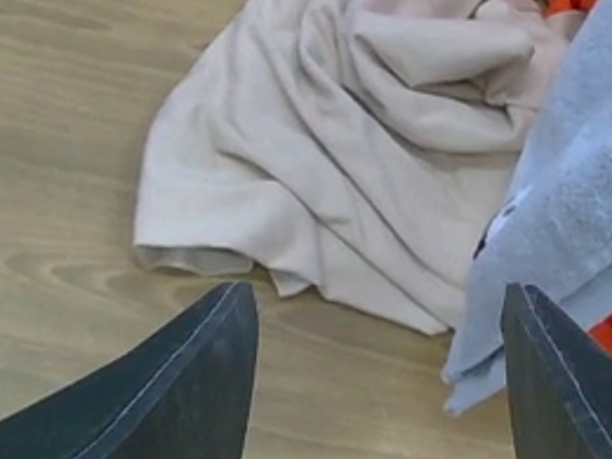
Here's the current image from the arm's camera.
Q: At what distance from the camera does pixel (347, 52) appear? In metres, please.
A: It's roughly 0.557 metres from the lens.
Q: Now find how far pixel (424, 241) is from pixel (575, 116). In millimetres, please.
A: Straight line: 127 millimetres.
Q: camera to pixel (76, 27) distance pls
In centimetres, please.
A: Roughly 57.2 centimetres.
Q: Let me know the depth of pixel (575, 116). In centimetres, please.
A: Roughly 44.3 centimetres.
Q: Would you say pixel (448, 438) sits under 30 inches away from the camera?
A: yes
